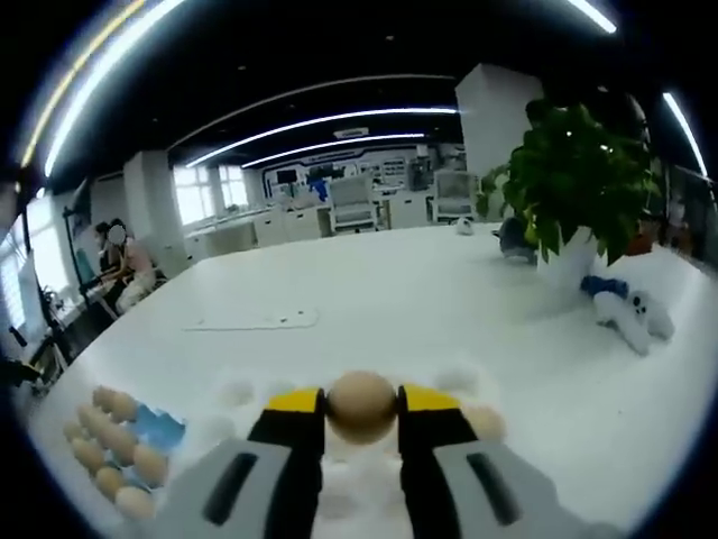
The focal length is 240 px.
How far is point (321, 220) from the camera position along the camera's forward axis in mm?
2469

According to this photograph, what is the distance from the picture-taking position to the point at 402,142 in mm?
5062

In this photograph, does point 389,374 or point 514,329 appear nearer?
point 389,374

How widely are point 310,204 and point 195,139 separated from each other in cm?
337.6

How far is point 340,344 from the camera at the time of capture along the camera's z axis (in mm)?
306

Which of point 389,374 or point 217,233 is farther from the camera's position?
point 217,233

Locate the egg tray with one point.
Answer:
(158, 428)

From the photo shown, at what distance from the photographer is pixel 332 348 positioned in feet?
0.982

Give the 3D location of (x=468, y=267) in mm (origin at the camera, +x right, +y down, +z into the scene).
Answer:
(233, -22, 479)

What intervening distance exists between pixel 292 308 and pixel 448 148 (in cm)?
616.1

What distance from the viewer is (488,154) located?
8.182 ft

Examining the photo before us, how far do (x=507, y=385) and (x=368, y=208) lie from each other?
2297mm

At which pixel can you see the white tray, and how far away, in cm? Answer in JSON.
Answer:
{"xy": [231, 395], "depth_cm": 19.8}

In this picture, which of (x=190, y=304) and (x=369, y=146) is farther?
(x=369, y=146)

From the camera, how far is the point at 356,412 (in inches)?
3.62

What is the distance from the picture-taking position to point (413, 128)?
4933 millimetres

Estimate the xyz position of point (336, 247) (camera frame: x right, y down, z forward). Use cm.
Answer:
(-8.4, -9.9, 75.5)

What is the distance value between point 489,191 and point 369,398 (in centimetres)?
50.9

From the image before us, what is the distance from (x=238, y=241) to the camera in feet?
10.308
